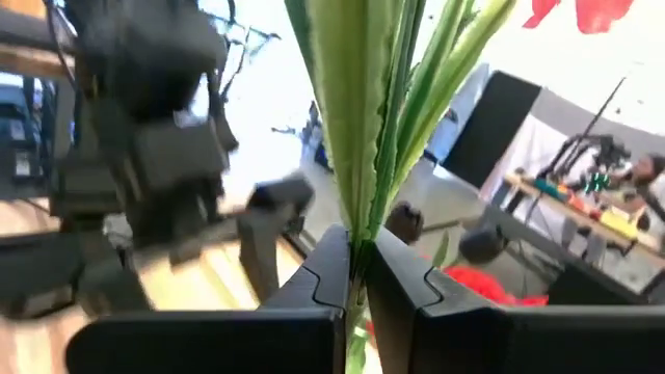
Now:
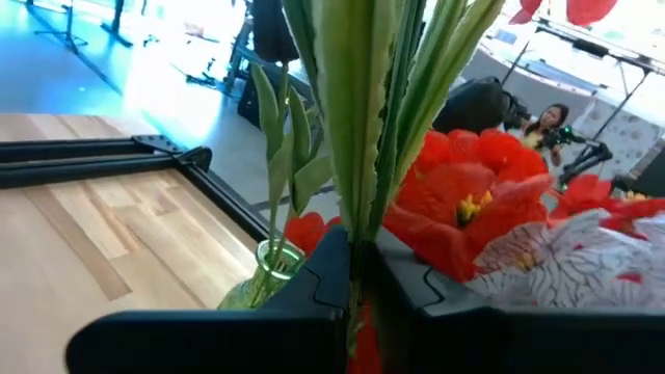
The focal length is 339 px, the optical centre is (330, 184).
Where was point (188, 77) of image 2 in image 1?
[273, 129]
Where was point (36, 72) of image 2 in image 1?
hidden
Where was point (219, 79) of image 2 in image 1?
[299, 130]
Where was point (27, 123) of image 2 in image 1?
hidden
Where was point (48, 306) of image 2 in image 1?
hidden
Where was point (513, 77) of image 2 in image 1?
[600, 124]
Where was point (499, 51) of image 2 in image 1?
[582, 97]
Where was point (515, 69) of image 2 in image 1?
[602, 115]
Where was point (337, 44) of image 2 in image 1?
moved
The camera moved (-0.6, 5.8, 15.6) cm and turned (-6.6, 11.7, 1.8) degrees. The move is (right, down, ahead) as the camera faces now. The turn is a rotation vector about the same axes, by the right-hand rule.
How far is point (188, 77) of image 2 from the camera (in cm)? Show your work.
In image 1: (273, 129)
Lens distortion: small
Without the rotation = (273, 129) rotated by (6.6, -11.7, -1.8) degrees = (193, 86)
Shift in y = 86 - 77 = 9 px, too small to triangulate
Depth by eye: about 361.2 cm
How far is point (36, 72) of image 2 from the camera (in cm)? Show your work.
In image 1: hidden, so can't triangulate
Depth by eye: about 236.9 cm
